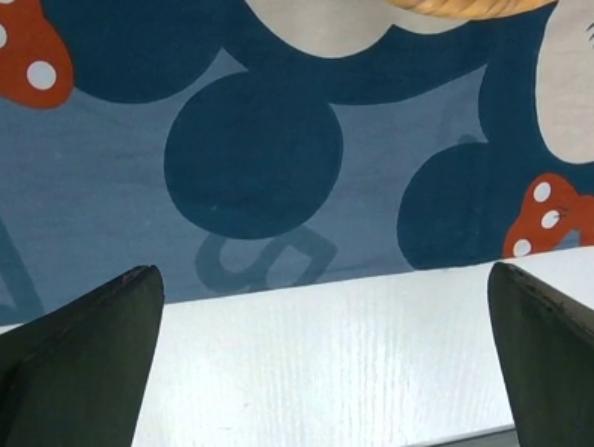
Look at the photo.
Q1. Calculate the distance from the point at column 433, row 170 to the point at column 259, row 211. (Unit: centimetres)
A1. 7.9 centimetres.

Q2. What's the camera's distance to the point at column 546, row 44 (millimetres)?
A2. 242 millimetres.

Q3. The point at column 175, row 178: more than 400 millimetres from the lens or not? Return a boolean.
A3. False

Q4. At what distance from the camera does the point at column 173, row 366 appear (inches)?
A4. 10.9 inches.

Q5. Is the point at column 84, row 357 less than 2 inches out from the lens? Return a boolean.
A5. False

